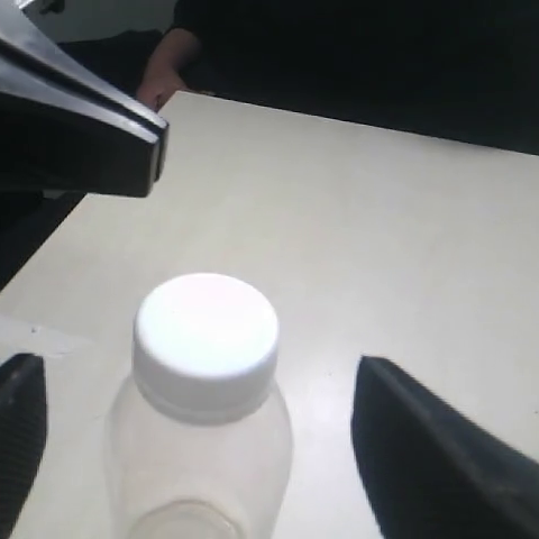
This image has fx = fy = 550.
The Euclidean distance from the gripper fingertips to the bottle cap is 26 mm.
